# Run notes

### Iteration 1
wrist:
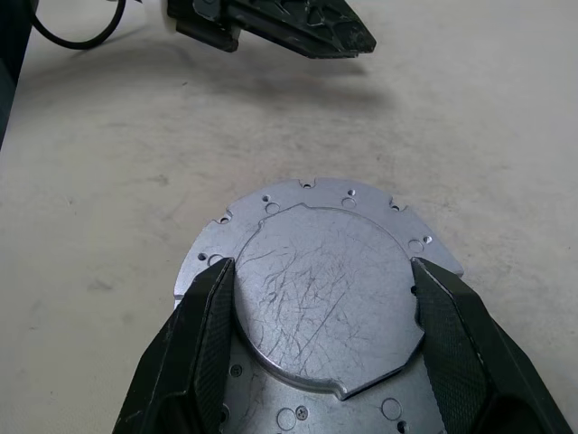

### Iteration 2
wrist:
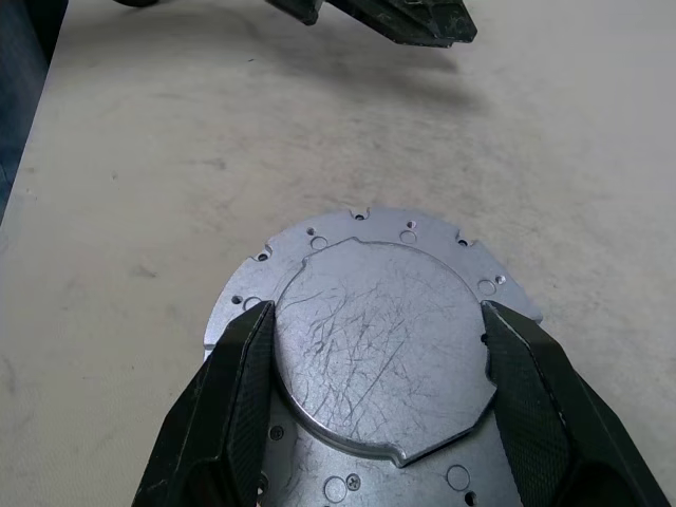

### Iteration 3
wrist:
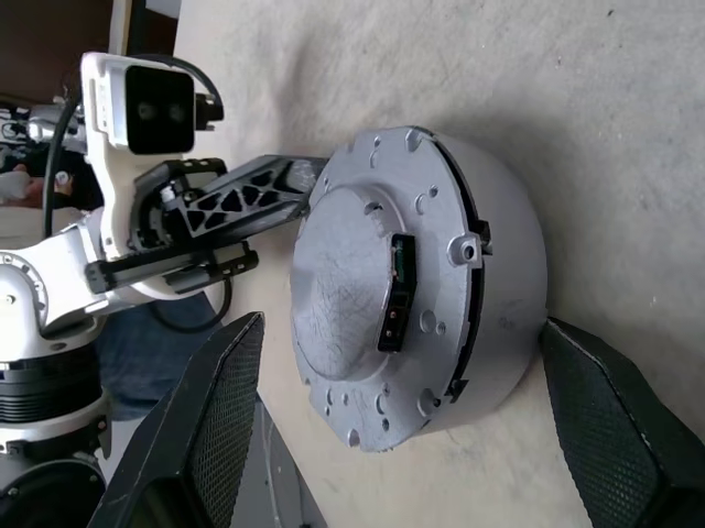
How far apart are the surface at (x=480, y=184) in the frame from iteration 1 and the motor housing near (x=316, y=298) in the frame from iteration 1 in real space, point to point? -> 0.11 m.
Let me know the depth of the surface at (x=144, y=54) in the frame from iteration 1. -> 0.24 m.
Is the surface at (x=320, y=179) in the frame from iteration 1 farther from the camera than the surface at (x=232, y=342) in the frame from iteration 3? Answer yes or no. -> Yes.
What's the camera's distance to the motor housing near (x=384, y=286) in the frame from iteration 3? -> 0.10 m.
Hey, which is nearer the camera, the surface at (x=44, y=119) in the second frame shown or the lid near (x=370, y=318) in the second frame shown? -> The lid near (x=370, y=318) in the second frame shown.
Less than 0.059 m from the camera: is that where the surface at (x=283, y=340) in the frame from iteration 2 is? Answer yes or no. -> No.
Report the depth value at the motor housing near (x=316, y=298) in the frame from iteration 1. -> 0.10 m.
